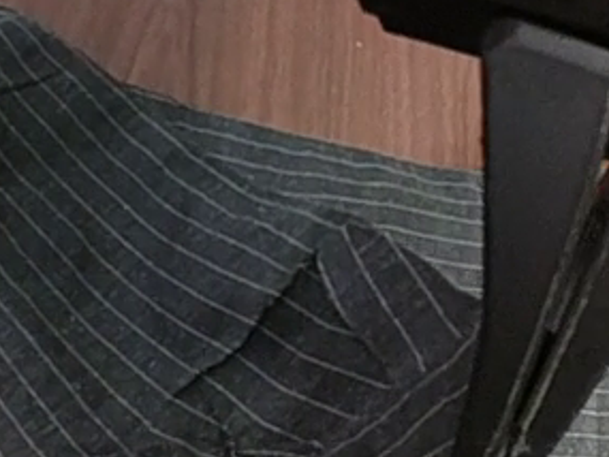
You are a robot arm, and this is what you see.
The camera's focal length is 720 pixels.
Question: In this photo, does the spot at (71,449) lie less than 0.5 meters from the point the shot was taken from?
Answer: yes

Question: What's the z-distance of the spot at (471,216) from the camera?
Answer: Roughly 0.357 meters from the viewpoint.

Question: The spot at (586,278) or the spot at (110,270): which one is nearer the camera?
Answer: The spot at (586,278).

